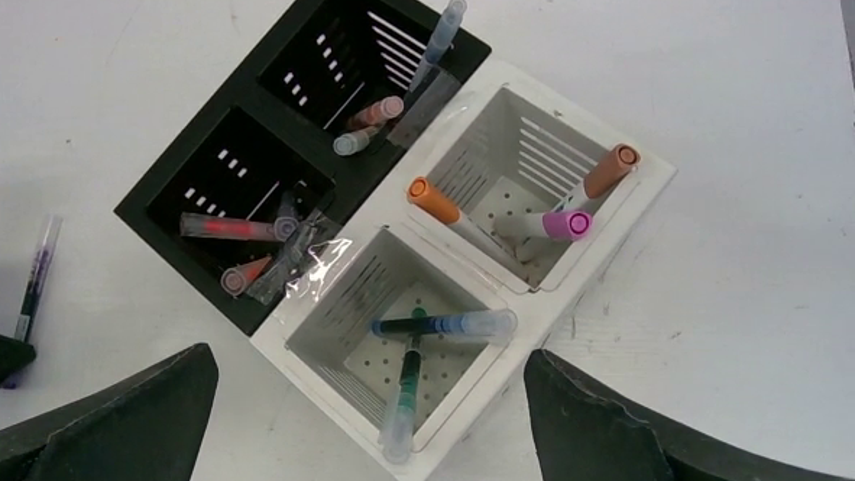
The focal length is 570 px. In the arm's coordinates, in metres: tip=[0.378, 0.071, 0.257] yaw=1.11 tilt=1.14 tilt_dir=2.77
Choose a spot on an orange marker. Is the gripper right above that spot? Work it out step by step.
Orange marker: pixel (426, 196)
Going straight down, the gripper lands at: (451, 410)
Gap right in the image ≈ 0.003 m
Gap up in the image ≈ 0.091 m
Image right, in the arm's axes = (cos(yaw), sin(yaw)) = (cos(1.11), sin(1.11)) = (0.445, 0.896)
Image up, in the arm's axes = (-sin(yaw), cos(yaw)) = (-0.896, 0.445)
Move = gap right × image right + gap up × image up = 0.003 × (0.445, 0.896) + 0.091 × (-0.896, 0.445) = (-0.080, 0.043) m
Target = tip + move = (0.378, 0.071) + (-0.080, 0.043) = (0.298, 0.114) m
Distance to move = √((-0.080)² + 0.043²) = 0.091 m
Lined up (within 0.02 m)? 0.091 ≥ 0.02, so no
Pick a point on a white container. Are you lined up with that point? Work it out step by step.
White container: pixel (509, 145)
Going straight down, the gripper lands at: (451, 410)
Gap right in the image ≈ 0.043 m
Gap up in the image ≈ 0.147 m
Image right, in the arm's axes = (cos(yaw), sin(yaw)) = (cos(1.11), sin(1.11)) = (0.445, 0.896)
Image up, in the arm's axes = (-sin(yaw), cos(yaw)) = (-0.896, 0.445)
Move = gap right × image right + gap up × image up = 0.043 × (0.445, 0.896) + 0.147 × (-0.896, 0.445) = (-0.113, 0.104) m
Target = tip + move = (0.378, 0.071) + (-0.113, 0.104) = (0.265, 0.175) m
Distance to move = √((-0.113)² + 0.104²) = 0.154 m
Lined up (within 0.02 m)? 0.154 ≥ 0.02, so no
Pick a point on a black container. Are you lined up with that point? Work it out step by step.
Black container: pixel (345, 48)
Going straight down, the gripper lands at: (451, 410)
Gap right in the image ≈ -0.053 m
Gap up in the image ≈ 0.212 m
Image right, in the arm's axes = (cos(yaw), sin(yaw)) = (cos(1.11), sin(1.11)) = (0.445, 0.896)
Image up, in the arm's axes = (-sin(yaw), cos(yaw)) = (-0.896, 0.445)
Move = gap right × image right + gap up × image up = -0.053 × (0.445, 0.896) + 0.212 × (-0.896, 0.445) = (-0.214, 0.047) m
Target = tip + move = (0.378, 0.071) + (-0.214, 0.047) = (0.164, 0.118) m
Distance to move = √((-0.214)² + 0.047²) = 0.219 m
Lined up (within 0.02 m)? 0.219 ≥ 0.02, so no
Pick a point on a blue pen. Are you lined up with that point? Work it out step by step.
Blue pen: pixel (42, 258)
Going straight down, the gripper lands at: (451, 410)
Gap right in the image ≈ -0.326 m
Gap up in the image ≈ 0.119 m
Image right, in the arm's axes = (cos(yaw), sin(yaw)) = (cos(1.11), sin(1.11)) = (0.445, 0.896)
Image up, in the arm's axes = (-sin(yaw), cos(yaw)) = (-0.896, 0.445)
Move = gap right × image right + gap up × image up = -0.326 × (0.445, 0.896) + 0.119 × (-0.896, 0.445) = (-0.252, -0.239) m
Target = tip + move = (0.378, 0.071) + (-0.252, -0.239) = (0.126, -0.168) m
Distance to move = √((-0.252)² + (-0.239)²) = 0.347 m
Lined up (within 0.02 m)? 0.347 ≥ 0.02, so no
